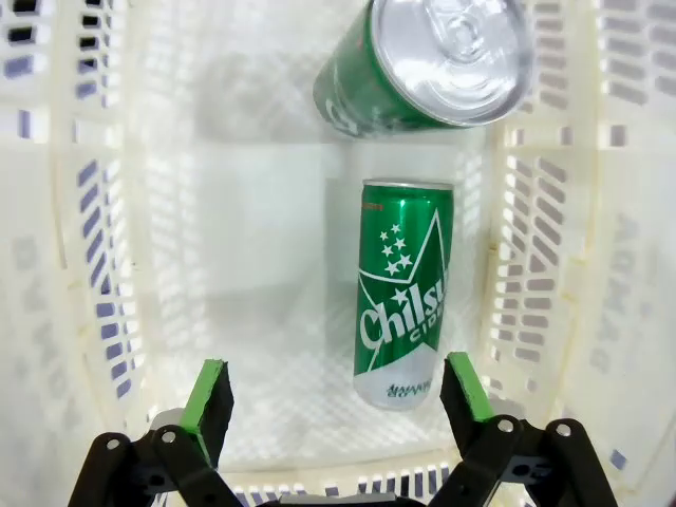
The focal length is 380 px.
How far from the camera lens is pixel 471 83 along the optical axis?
9.3 cm

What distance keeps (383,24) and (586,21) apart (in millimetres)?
135

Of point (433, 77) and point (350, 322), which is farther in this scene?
point (350, 322)

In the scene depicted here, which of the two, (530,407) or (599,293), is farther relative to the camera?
(530,407)

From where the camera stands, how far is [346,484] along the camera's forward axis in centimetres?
26.3

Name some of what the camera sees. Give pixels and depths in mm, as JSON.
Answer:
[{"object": "basket floor", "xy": [265, 222], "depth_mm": 224}]

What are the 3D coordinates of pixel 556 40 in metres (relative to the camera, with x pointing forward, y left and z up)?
(0.159, -0.120, 0.120)

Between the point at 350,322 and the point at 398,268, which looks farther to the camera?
the point at 350,322

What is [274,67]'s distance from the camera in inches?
7.90

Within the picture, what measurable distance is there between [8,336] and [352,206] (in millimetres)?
190

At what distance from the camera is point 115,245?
0.184 meters

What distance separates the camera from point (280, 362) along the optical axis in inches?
9.79

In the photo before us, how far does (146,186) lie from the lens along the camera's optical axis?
20.5cm

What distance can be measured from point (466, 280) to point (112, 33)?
0.270m

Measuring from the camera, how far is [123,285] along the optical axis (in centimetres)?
19.1

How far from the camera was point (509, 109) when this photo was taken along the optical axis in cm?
9.8

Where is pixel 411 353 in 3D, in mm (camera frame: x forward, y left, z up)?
(194, -39, -49)
